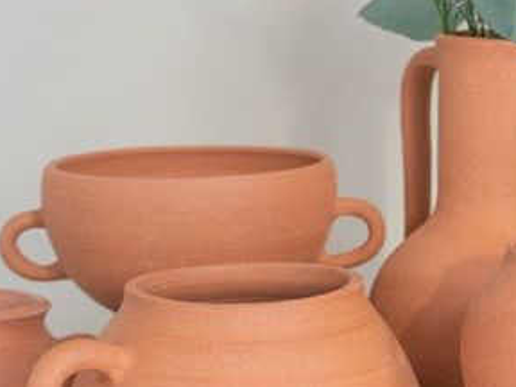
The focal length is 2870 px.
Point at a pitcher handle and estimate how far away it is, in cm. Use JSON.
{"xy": [418, 135], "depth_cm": 134.8}
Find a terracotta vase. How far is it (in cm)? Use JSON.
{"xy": [463, 208], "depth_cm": 129.0}
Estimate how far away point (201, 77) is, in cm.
151.3
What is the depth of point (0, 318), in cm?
124.1
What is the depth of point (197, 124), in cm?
151.7
